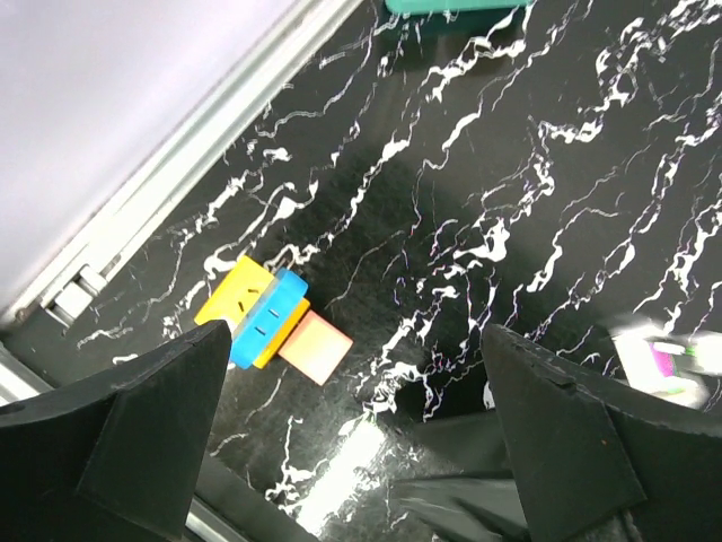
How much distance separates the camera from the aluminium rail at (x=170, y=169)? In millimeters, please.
~373 mm
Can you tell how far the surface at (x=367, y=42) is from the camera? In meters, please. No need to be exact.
~0.40 m
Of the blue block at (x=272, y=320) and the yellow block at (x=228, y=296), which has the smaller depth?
The blue block
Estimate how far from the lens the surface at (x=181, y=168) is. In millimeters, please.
~374 mm
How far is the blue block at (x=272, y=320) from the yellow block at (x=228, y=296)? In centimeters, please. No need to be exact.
~7 cm
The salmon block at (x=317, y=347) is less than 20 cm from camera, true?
No
